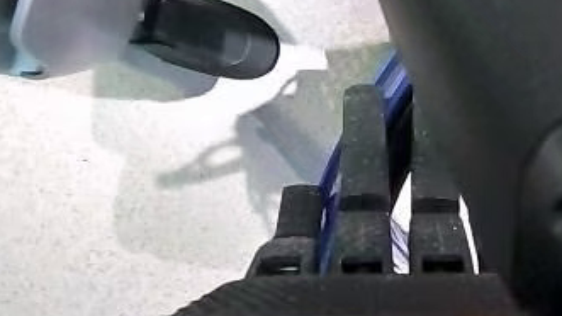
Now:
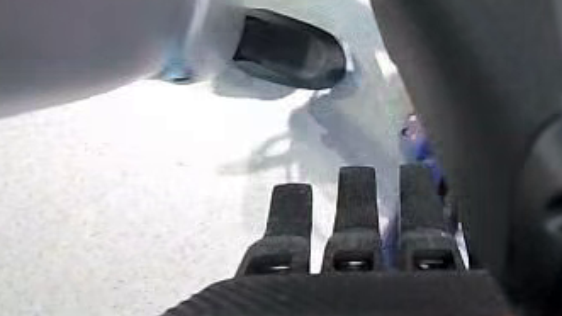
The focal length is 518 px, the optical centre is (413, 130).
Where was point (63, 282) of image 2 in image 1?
out of view
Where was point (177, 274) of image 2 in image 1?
[80, 286]
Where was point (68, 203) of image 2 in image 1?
out of view
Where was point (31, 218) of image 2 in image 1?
out of view
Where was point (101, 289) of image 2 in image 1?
out of view
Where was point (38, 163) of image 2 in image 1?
out of view
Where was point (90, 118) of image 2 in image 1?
out of view
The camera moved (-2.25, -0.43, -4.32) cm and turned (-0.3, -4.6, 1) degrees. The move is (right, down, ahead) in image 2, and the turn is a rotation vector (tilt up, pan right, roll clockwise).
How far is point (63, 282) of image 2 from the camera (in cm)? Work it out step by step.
Same point in image 1: out of view, so can't triangulate
Depth by eye ≈ 58.7 cm
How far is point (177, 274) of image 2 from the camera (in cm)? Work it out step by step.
Same point in image 1: (80, 286)
Lens distortion: small
Corrected for the turn = (80, 286) rotated by (0.3, 4.6, -1) degrees = (139, 281)
Shift in x = 139 - 177 = -38 px
Pixels from centre = 139 - 413 = -274 px
Depth = (focal length × move right - pixels from centre × move ahead) / shift = (518 × (-2.25) - (-274) × (-4.32)) / (-38) = (-1165.5 - 1183.68) / (-38) = -2349.18 / (-38) = 61.8 cm
